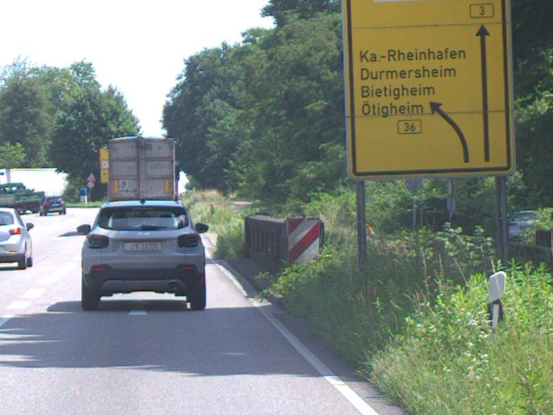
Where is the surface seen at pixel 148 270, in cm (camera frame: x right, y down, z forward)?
(-174, 86, 3208)

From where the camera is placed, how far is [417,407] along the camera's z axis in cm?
1787

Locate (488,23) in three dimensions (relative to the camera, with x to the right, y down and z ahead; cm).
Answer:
(267, -230, 2987)

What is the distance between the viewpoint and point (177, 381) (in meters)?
20.4

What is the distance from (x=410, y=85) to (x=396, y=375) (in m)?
10.5

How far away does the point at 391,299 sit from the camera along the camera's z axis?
2517 centimetres

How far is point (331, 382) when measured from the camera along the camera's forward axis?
19987 mm

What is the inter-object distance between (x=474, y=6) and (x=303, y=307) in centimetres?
508

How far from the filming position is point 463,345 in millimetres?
18863

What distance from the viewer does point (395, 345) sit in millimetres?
20595

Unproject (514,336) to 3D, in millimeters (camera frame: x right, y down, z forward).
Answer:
(1773, 955, 17676)

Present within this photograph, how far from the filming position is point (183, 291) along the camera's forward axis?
32.2 meters

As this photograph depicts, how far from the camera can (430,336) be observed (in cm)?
1869

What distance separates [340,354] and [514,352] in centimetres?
652

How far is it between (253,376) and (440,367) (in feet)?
10.3

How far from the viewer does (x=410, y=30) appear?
29842 millimetres

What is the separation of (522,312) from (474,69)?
40.1 ft
